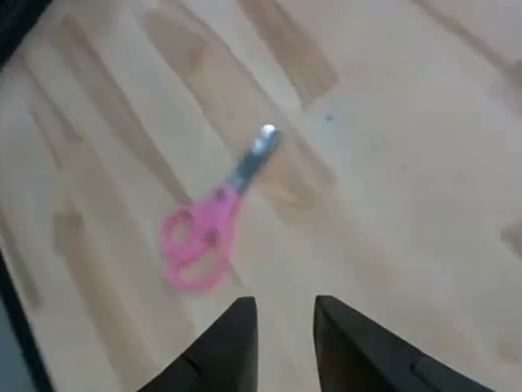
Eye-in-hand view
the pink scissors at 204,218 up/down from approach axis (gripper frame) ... down 1.4 in
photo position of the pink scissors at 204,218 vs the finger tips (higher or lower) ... higher
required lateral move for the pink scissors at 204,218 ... left
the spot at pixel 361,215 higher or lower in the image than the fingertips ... higher
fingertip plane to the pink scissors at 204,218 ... 7.8 in
